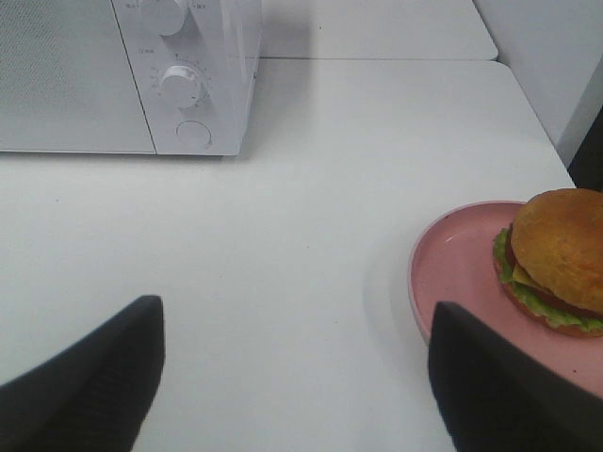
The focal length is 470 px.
Estimate depth: the pink plate at <452, 273>.
~0.410 m.

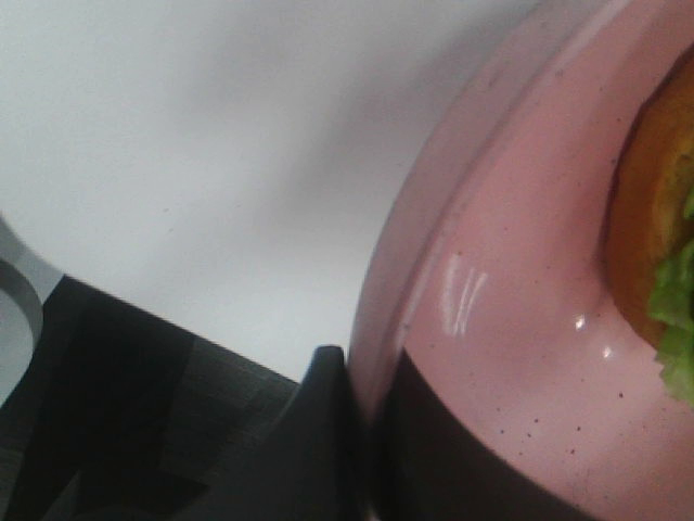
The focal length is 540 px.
Estimate depth: the point at <209, 140>.
~0.205 m.

